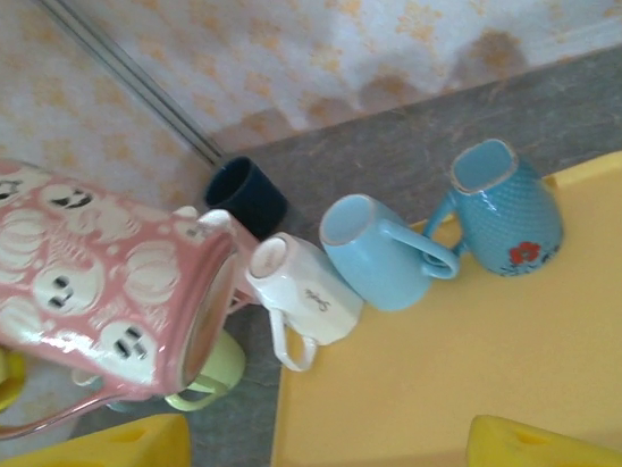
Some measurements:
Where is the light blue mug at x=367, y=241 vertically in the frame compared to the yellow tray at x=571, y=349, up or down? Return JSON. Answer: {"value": "up"}
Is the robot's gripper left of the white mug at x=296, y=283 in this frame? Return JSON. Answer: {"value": false}
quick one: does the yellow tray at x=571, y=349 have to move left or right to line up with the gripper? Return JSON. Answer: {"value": "left"}
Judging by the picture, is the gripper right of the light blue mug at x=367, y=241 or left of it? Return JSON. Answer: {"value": "left"}
